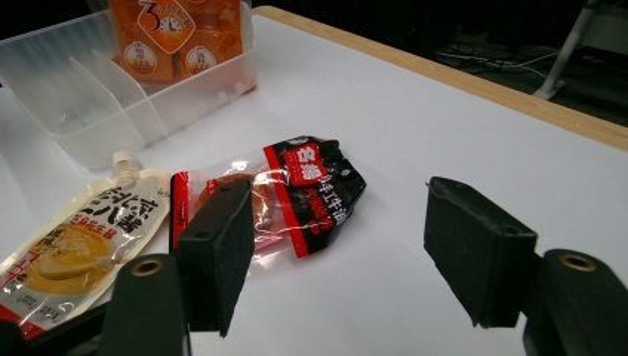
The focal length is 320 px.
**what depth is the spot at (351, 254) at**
Roughly 235 millimeters from the viewpoint.

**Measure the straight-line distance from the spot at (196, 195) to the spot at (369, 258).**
Best guess: 147 millimeters.

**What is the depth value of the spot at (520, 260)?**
Its depth is about 68 millimeters.

